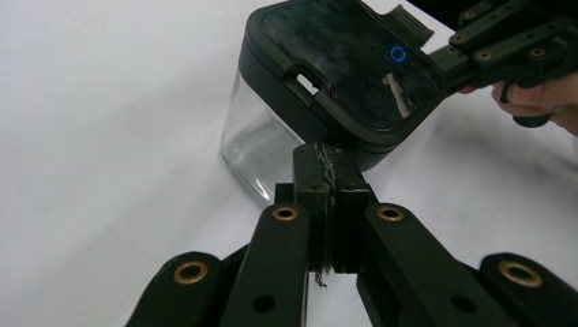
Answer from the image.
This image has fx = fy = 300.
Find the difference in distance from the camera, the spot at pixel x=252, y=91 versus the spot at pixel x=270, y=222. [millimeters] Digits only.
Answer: 49
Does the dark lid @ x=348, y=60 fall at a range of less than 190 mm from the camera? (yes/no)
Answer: Yes
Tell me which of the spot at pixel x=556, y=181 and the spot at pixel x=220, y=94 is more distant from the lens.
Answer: spot at pixel x=556, y=181
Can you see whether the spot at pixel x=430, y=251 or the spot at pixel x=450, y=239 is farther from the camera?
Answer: spot at pixel x=450, y=239
